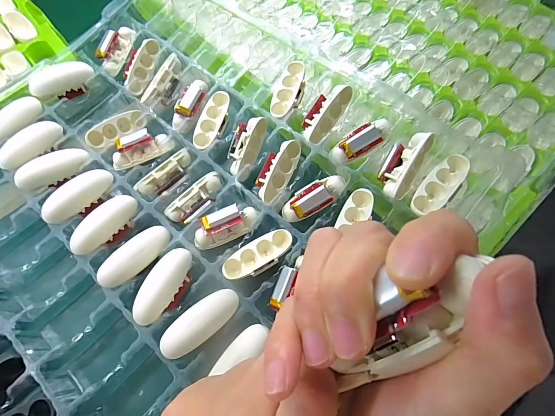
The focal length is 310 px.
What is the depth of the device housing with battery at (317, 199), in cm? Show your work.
Edges: (283, 217), (344, 179)
True span ≈ 6.5 cm
Span in pixels = √((344 - 283)² + (217 - 179)²) = 72 px
Distance from the camera = focal length · true span / span in pixels = 310 · 6.5 / 72 = 28.0 cm
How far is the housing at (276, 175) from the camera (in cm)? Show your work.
Edges: (294, 139), (262, 201)
True span ≈ 6.6 cm
Span in pixels = √((294 - 262)² + (201 - 139)²) = 70 px
Distance from the camera = focal length · true span / span in pixels = 310 · 6.6 / 70 = 29.2 cm
